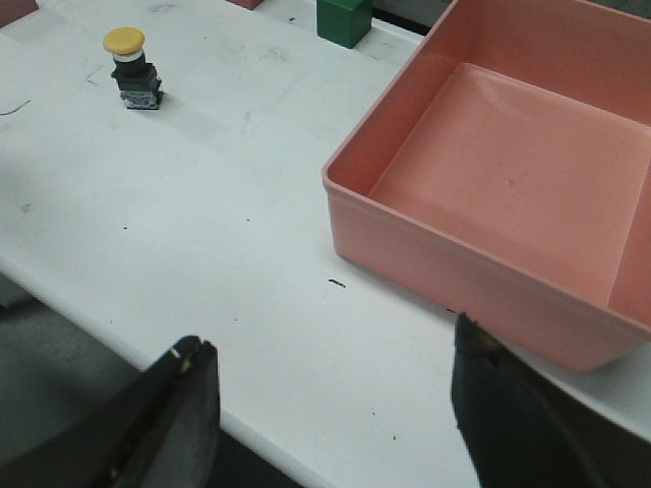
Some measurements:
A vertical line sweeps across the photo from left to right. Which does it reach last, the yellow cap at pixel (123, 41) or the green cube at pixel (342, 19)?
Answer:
the green cube
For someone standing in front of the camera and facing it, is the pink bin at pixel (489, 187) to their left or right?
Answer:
left
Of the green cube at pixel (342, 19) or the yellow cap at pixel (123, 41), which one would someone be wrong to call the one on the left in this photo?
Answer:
the green cube
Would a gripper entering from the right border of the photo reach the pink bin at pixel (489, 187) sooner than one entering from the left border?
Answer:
yes
